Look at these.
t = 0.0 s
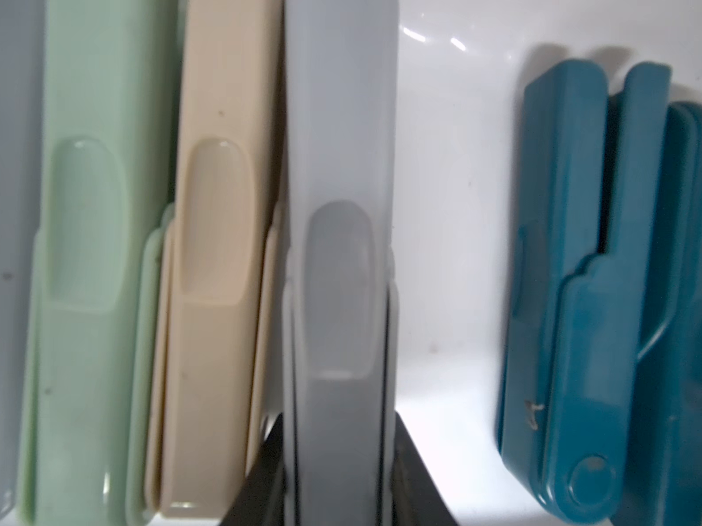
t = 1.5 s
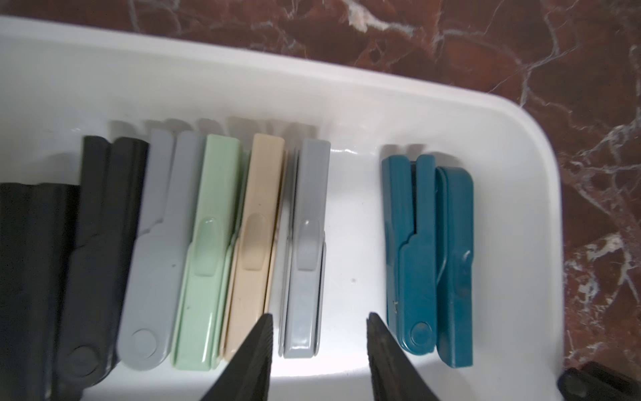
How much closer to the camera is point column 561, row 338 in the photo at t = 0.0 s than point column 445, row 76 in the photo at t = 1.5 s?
11.5 cm

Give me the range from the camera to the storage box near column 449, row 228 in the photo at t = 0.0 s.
approximately 11.4 cm

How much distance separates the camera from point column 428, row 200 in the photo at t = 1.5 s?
approximately 17.2 cm

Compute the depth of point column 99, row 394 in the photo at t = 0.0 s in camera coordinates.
approximately 6.7 cm

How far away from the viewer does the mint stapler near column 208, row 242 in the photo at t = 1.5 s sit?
approximately 14.0 cm

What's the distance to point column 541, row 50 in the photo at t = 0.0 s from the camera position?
approximately 11.0 cm

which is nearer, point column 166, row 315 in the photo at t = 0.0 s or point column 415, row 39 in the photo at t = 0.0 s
point column 166, row 315 in the photo at t = 0.0 s

